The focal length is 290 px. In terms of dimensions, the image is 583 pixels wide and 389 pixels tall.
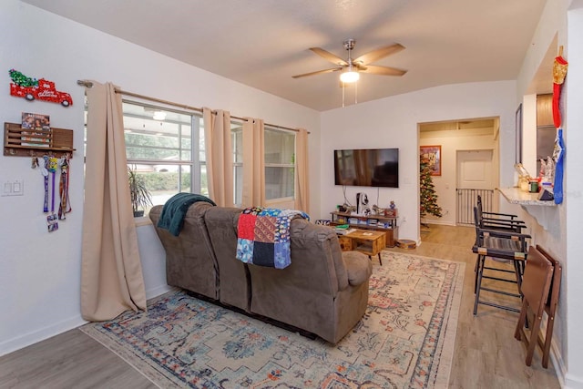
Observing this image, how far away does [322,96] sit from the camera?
4.97 meters

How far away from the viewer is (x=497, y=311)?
2.74 meters

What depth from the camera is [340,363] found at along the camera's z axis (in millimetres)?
2014

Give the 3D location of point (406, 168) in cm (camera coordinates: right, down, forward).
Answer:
(204, -47, 521)

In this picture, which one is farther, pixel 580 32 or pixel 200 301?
pixel 200 301

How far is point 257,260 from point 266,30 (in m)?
2.12

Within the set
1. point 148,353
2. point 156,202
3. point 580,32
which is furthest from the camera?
point 156,202

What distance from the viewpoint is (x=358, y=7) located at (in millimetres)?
2416

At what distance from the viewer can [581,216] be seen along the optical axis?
5.63 feet

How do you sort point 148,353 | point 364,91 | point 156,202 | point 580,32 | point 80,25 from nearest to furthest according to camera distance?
point 580,32, point 148,353, point 80,25, point 156,202, point 364,91

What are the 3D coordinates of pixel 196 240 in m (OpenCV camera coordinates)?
(-0.89, 0.42, 2.74)

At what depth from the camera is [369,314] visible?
269 centimetres

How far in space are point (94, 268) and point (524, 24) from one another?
4.46 metres

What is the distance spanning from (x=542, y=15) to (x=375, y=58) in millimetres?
1371

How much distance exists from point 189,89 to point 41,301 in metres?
2.52

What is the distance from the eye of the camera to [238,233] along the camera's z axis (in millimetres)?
2268

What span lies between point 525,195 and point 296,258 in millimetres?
1938

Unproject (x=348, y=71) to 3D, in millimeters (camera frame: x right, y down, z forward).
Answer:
(606, -1310, 3133)

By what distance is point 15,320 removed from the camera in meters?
2.26

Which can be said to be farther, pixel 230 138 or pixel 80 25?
pixel 230 138

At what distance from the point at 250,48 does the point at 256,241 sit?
7.10 ft

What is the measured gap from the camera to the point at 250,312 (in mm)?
2576

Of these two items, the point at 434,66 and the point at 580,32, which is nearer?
the point at 580,32
